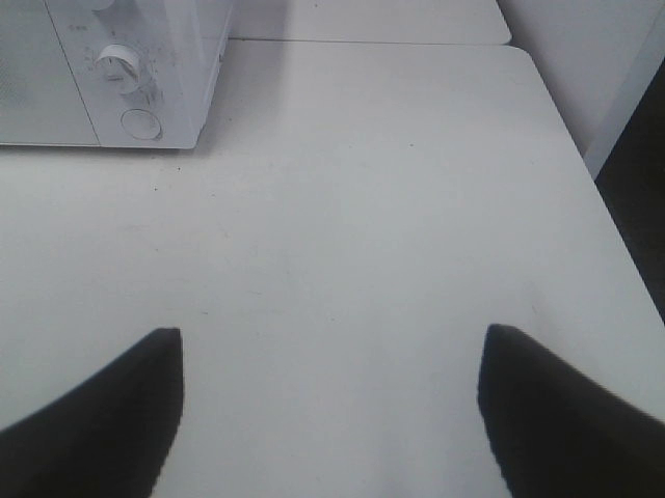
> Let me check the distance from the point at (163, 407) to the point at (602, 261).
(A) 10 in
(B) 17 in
B
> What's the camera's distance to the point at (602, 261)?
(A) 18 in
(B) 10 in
A
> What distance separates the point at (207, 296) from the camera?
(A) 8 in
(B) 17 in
B
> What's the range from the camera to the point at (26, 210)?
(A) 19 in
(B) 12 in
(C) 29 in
A
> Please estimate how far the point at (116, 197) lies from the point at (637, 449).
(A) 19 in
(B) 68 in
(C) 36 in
A
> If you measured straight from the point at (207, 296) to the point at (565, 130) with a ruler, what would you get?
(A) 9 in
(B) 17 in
B
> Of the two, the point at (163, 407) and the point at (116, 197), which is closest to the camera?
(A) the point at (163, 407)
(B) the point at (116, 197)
A
